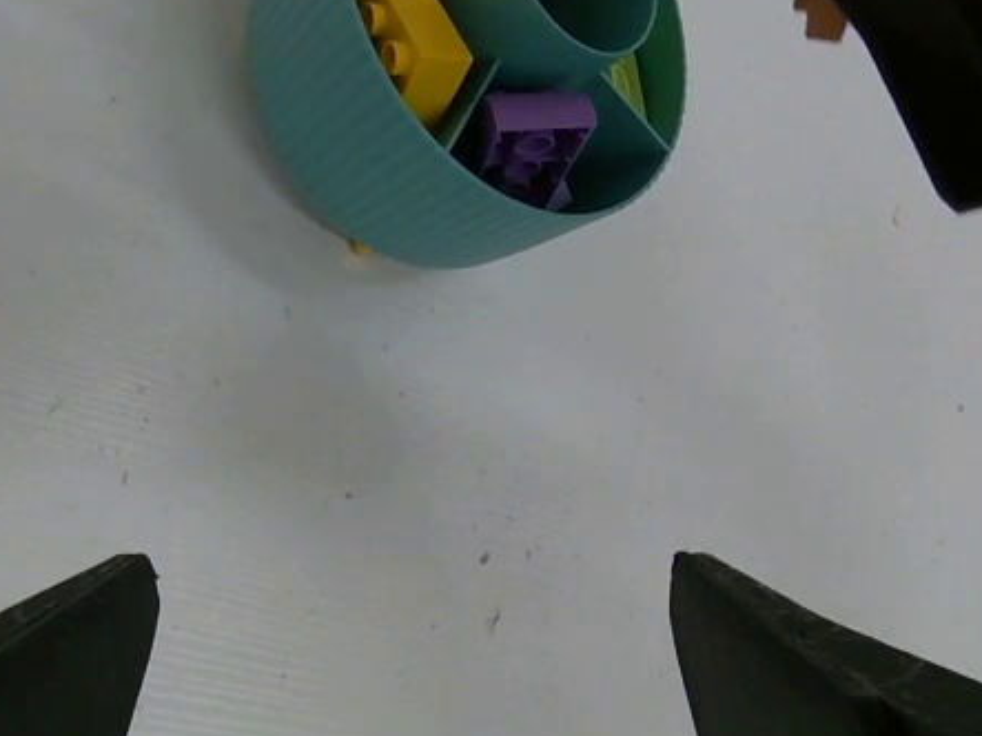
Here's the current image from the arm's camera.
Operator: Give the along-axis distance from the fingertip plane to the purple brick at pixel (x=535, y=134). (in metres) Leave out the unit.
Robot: 0.167
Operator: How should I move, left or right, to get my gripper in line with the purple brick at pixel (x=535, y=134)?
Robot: right
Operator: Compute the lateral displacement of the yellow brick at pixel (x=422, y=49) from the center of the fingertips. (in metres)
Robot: right: 0.001
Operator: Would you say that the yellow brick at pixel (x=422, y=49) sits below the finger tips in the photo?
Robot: no
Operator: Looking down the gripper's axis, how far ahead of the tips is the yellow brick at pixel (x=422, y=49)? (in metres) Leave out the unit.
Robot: 0.169
